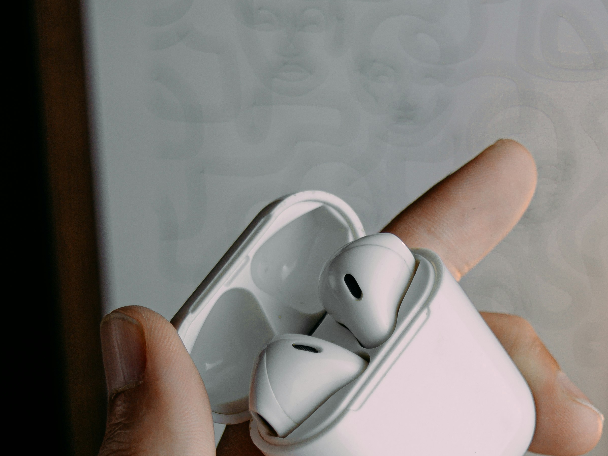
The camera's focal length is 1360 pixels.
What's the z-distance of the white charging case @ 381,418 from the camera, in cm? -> 21.0 cm.
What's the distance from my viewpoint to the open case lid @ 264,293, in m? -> 0.236 m.
